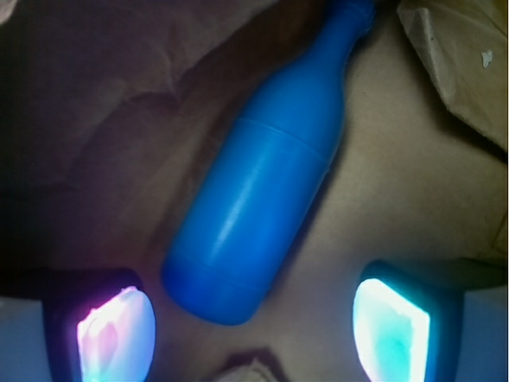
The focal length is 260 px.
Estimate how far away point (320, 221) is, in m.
0.091
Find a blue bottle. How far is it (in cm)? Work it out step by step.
Location: (232, 242)
Opposite edges: (230, 131), (323, 177)
Apparent size = √((323 − 230)² + (177 − 131)²) = 104 px
Real size ≈ 3.2 cm
Depth = focal length × real size / apparent size = 260 × 3.2 / 104 = 8.0 cm
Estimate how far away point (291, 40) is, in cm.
8.7
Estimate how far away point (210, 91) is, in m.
0.083
